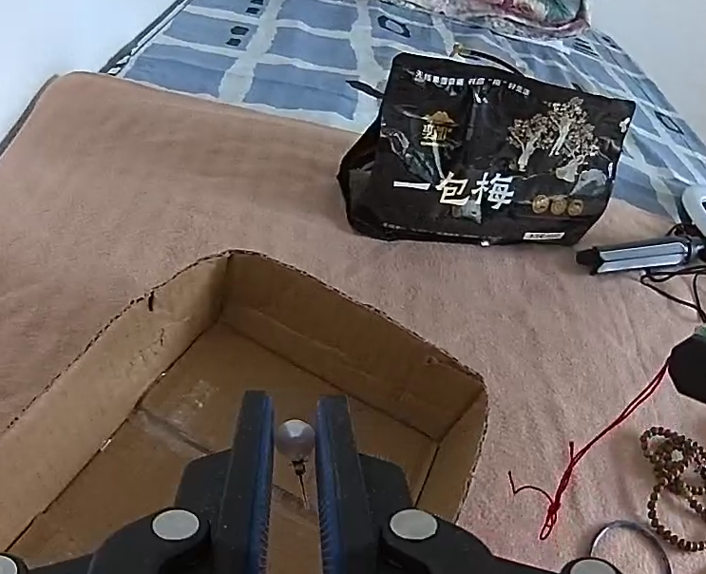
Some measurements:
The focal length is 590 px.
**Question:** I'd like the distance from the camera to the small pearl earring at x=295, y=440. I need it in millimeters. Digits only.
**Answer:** 128

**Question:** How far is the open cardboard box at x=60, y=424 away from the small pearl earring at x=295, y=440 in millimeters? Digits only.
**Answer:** 159

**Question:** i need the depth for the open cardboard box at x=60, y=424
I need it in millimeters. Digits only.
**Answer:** 233

